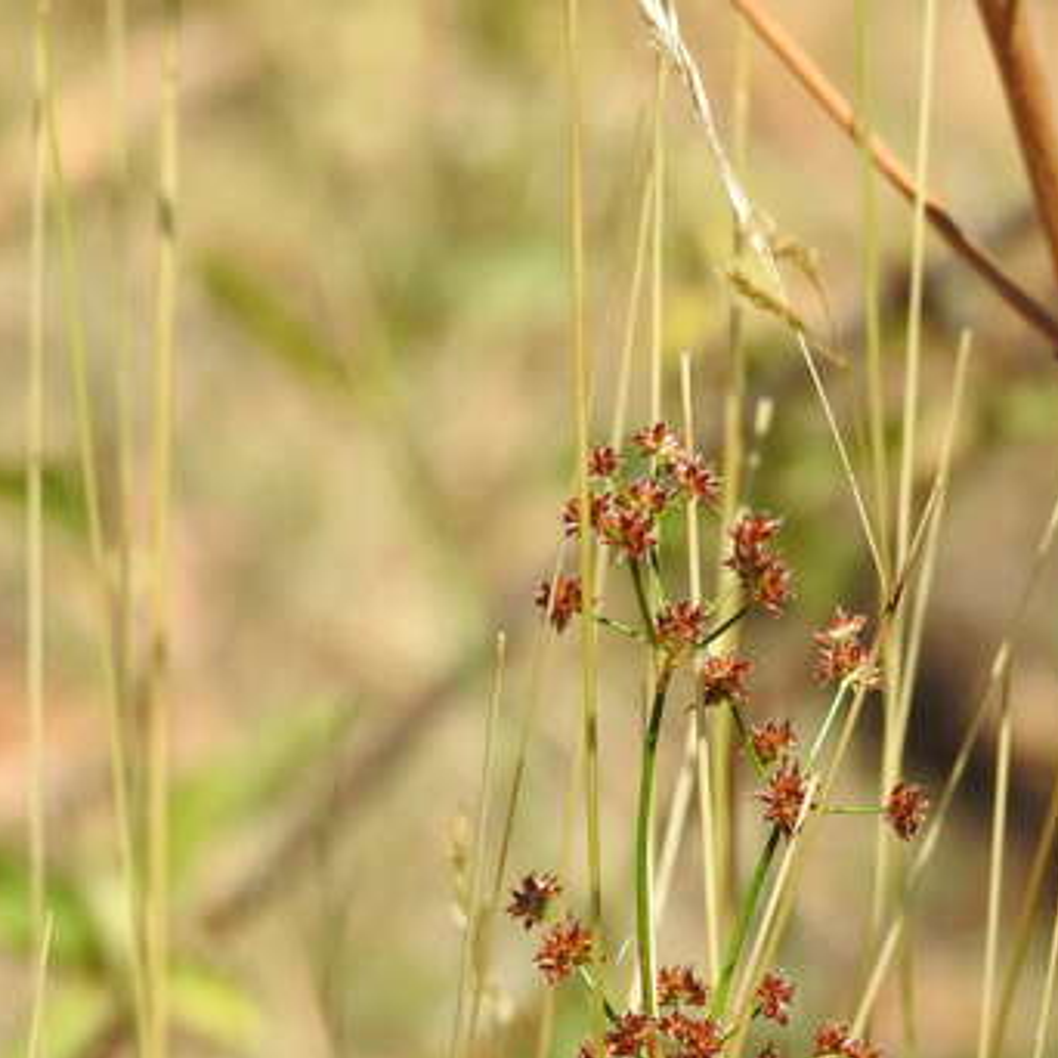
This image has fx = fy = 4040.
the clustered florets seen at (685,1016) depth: 52 cm
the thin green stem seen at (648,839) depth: 51 cm
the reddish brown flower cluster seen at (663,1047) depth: 51 cm
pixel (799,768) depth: 51 cm
